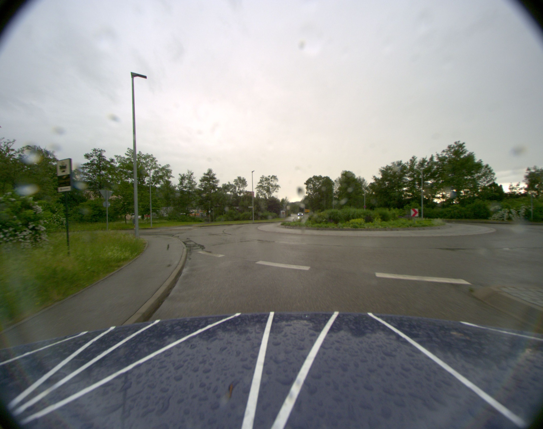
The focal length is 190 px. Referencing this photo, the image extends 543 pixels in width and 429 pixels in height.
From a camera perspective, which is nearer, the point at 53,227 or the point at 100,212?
the point at 53,227

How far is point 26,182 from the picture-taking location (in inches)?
355

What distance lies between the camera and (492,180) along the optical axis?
34085 mm

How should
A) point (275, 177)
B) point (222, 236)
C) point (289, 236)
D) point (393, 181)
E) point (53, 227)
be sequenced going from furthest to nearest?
point (275, 177)
point (393, 181)
point (222, 236)
point (289, 236)
point (53, 227)

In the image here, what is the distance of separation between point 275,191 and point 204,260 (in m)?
71.1

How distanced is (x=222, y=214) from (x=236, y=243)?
4521 centimetres

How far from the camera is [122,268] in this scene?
5.28 metres

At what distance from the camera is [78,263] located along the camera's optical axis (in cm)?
509

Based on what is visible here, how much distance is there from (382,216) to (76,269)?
17364mm

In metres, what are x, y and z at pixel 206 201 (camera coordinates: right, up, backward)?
(-21.39, 4.89, -61.55)

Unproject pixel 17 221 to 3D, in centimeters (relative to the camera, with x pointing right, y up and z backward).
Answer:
(-862, -16, -643)

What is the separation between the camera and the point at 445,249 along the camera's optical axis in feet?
24.0

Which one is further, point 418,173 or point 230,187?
point 230,187

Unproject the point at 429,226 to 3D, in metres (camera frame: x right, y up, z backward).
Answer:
(10.83, -0.70, -13.18)

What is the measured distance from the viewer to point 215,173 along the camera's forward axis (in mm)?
59659

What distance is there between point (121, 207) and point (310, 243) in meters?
30.7

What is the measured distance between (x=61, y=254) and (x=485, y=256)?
13.3 meters

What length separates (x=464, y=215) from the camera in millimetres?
25217

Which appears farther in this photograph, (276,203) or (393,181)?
(276,203)

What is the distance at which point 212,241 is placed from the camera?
35.7ft

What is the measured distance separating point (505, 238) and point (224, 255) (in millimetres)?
13605

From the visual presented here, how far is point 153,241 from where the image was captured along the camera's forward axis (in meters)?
10.4

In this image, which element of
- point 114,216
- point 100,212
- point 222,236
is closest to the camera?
point 222,236
